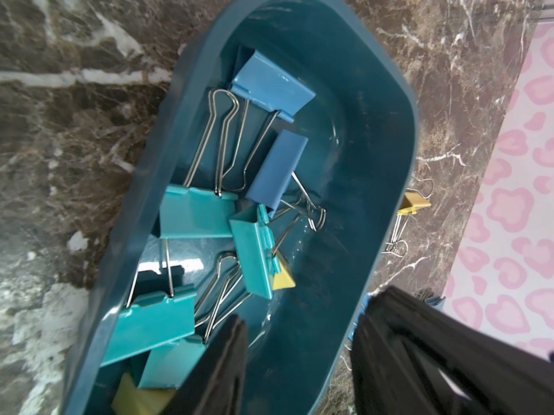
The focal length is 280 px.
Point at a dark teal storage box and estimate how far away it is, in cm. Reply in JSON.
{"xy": [289, 19], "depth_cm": 12.9}
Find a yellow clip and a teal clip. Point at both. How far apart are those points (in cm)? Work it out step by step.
Yellow clip: at (413, 202), depth ~ 32.3 cm
Teal clip: at (157, 320), depth ~ 15.3 cm
Difference across the image ~ 21.6 cm
Depth difference = 32.3 - 15.3 = 17.0 cm
Straight-line distance = sqrt(difference across the image**2 + depth difference**2) = sqrt(21.6**2 + 17.0**2) = 27.5 cm
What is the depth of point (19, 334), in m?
0.130
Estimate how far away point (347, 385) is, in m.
0.389
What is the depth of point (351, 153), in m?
0.217
